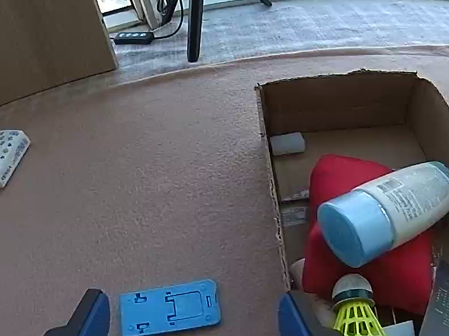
If you swept your gaze across the photo from one side edge to the other, which edge, left or right, should you start from to reach the lotion bottle located at column 388, row 210 as early as possible?
right

Which way should a virtual pan shift the view, right or left, so that the lotion bottle located at column 388, row 210 drifts toward the edge?
left

